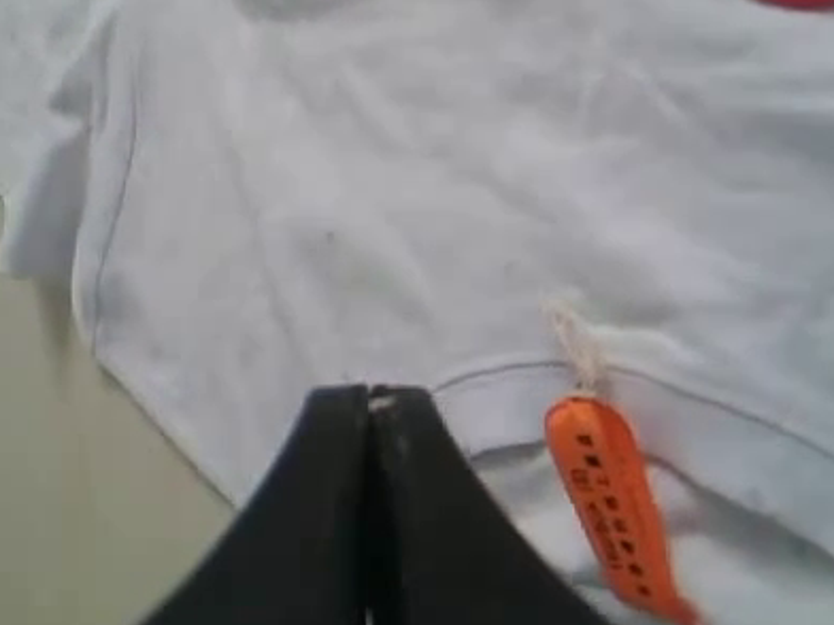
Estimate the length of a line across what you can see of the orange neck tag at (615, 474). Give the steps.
True span ≈ 1.7 cm
Endpoints: (569, 495), (645, 462)
Span in the image = sqrt((645 - 569)^2 + (495 - 462)^2) = 83 px
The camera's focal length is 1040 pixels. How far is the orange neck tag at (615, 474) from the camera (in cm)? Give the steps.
Depth = focal length * true span / span in the image = 1040 * 1.7 / 83 = 21.3 cm
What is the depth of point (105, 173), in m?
0.388
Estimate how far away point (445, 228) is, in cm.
26.6
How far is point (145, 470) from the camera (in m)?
0.390
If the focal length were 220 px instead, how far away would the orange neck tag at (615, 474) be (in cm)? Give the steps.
Depth = focal length * true span / span in the image = 220 * 1.7 / 83 = 4.5 cm
